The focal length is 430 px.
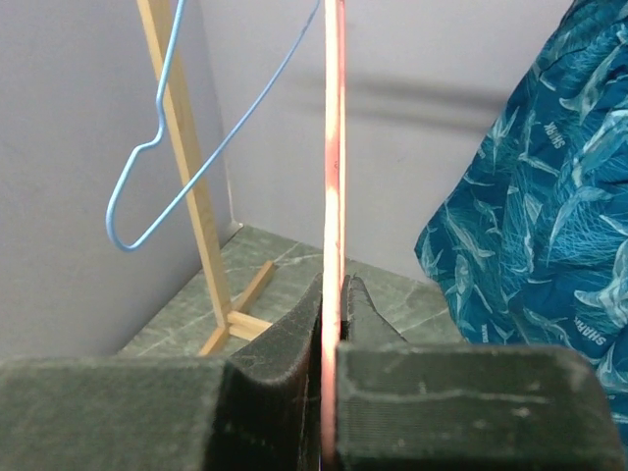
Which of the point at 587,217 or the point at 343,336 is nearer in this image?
the point at 343,336

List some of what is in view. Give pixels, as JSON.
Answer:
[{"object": "blue hanger", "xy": [160, 112]}]

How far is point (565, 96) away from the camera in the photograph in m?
0.325

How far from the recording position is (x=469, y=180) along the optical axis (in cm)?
54.5

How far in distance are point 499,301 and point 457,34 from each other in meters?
0.339

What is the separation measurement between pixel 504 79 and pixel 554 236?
274mm

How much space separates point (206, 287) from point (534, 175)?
0.525m

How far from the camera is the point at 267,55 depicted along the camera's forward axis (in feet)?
2.032

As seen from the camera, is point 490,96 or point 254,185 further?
point 254,185

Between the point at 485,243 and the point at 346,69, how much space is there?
0.303 m

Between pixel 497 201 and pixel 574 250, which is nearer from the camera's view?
pixel 574 250

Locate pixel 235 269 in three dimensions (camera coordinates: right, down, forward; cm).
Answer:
(-13.0, 5.7, 74.2)

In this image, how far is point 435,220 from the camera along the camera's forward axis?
615 mm

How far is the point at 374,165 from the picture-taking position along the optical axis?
639mm

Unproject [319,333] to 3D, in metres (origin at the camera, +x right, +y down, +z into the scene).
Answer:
(0.001, 0.021, 0.093)

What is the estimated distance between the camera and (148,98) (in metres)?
0.570

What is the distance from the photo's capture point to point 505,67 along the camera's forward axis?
48.2 cm

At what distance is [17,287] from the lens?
0.488 meters
